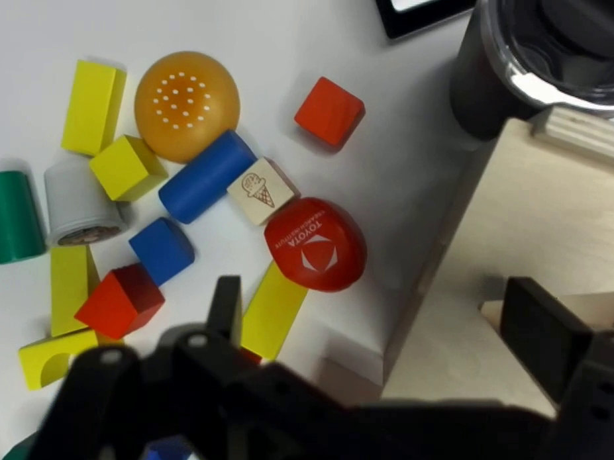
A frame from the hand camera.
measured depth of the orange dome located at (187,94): 11.5 inches.
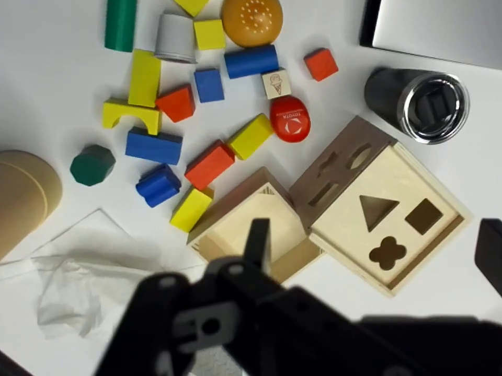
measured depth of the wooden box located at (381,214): 17.5 inches.
